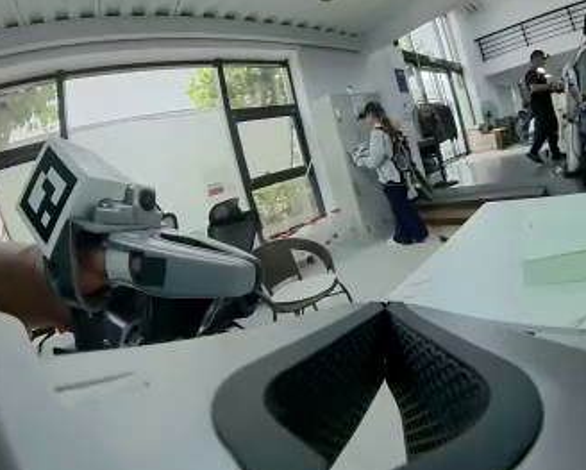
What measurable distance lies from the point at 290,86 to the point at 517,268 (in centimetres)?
360.0

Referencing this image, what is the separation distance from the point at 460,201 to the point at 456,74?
331.3 centimetres

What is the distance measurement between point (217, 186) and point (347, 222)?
1.58 metres

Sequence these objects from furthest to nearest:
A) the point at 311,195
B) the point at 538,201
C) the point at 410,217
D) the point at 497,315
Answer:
the point at 311,195 > the point at 410,217 > the point at 538,201 > the point at 497,315

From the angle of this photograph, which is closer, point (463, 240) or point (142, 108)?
point (463, 240)

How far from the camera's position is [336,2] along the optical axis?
2.42 metres

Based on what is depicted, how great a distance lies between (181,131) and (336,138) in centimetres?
172.7

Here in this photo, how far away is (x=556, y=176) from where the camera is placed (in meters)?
2.13

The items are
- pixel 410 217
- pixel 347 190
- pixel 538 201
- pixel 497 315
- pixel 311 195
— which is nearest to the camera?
pixel 497 315

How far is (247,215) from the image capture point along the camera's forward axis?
202.4cm

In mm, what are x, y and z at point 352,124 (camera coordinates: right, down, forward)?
(666, -1319, 3016)

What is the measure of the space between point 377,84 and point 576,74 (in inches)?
125.37

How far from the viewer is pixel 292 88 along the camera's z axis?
11.055 ft

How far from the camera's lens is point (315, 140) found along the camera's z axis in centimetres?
337.5

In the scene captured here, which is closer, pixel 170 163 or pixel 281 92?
pixel 170 163

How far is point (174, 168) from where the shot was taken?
2908 mm

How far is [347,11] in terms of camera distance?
263.2 centimetres

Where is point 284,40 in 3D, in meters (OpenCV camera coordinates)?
(-0.246, -2.308, 2.849)

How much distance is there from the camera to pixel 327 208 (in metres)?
3.66

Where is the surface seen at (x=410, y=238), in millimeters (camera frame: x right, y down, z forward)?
(1240, 73, 2767)

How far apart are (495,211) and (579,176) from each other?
1.96 meters

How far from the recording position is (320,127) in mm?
3132
